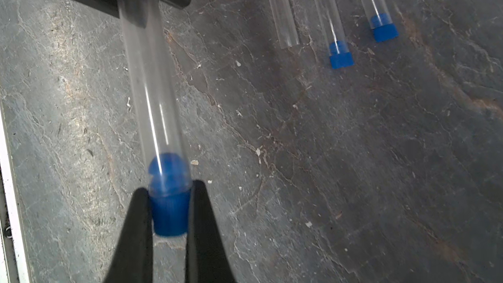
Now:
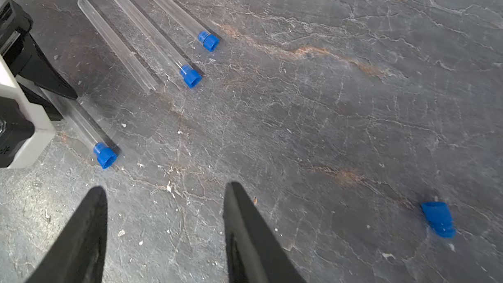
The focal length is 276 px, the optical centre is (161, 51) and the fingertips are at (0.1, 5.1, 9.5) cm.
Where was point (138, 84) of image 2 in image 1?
[274, 29]
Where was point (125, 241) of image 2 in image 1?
[195, 171]
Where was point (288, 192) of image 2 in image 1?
[377, 227]
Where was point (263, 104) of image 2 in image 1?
[401, 133]
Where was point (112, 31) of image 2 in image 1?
out of view
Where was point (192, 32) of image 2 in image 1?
[368, 6]
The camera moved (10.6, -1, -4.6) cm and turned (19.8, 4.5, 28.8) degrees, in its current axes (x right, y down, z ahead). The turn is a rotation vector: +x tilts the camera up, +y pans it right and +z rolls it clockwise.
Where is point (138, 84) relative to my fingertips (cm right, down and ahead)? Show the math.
In image 1: (274, 29)
Lens distortion: small
Corrected for the turn = (274, 29) rotated by (-19.8, -4.5, -28.8) degrees = (250, 75)
Disparity in x = 250 − 138 = 112 px
Pixels from centre = 250 − 161 = 89 px
Depth = (focal length × move right − pixels from centre × move ahead) / disparity = (276 × 10.6 − 89 × (-4.6)) / 112 = (2925.6 − (-409.4)) / 112 = 3335 / 112 = 29.8 cm
Right of the camera ≈ -2.4 cm
Down from the camera ≈ 3.3 cm
Offset = (right, down, depth) − fingertips = (-2.4, 3.3, 29.8) − (0.1, 5.1, 9.5) = (-2.5, -1.8, 20.3) cm
Would closing now pinch that exact spot? no
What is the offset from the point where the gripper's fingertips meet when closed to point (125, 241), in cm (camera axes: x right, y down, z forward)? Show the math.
In image 1: (195, 171)
Lens distortion: small
Corrected for the turn = (195, 171) rotated by (-19.8, -4.5, -28.8) degrees = (271, 266)
Disparity in x = 271 − 125 = 146 px
Pixels from centre = 271 − 161 = 110 px
Depth = (focal length × move right − pixels from centre × move ahead) / disparity = (276 × 10.6 − 110 × (-4.6)) / 146 = (2925.6 − (-506)) / 146 = 3431.6 / 146 = 23.5 cm
Right of the camera ≈ -3.1 cm
Down from the camera ≈ 15.0 cm
Offset = (right, down, depth) − fingertips = (-3.1, 15.0, 23.5) − (0.1, 5.1, 9.5) = (-3.2, 9.9, 14.0) cm
Would closing now pinch that exact spot? no
